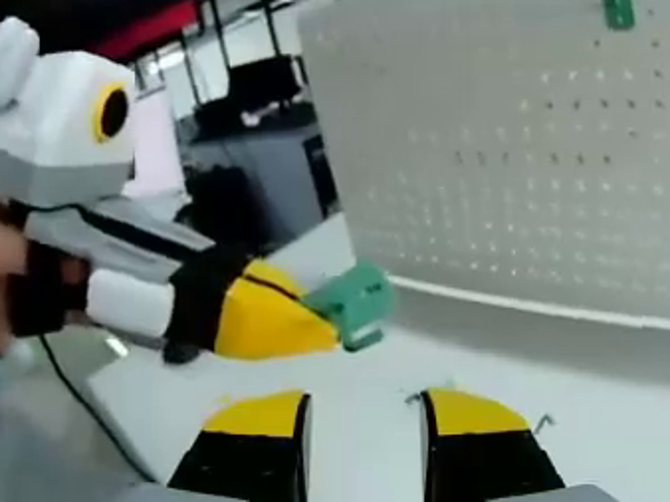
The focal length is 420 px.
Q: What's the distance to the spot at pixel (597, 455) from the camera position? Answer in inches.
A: about 10 in
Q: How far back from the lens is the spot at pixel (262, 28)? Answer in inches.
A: about 172 in
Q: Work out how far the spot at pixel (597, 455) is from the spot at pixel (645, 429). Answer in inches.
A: about 2 in
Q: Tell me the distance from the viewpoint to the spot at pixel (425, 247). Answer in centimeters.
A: about 51 cm
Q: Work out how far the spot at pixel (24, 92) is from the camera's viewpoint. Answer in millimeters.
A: about 123 mm
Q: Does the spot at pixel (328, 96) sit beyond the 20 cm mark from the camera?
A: yep
